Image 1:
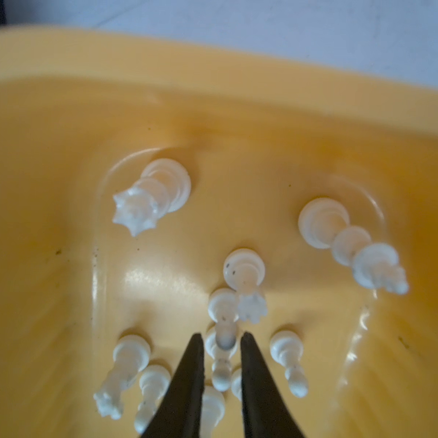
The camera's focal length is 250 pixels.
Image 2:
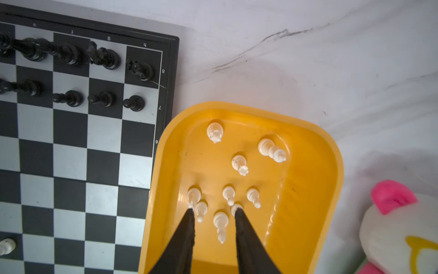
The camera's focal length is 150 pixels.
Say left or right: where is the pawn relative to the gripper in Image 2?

Left

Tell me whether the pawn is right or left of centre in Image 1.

Right

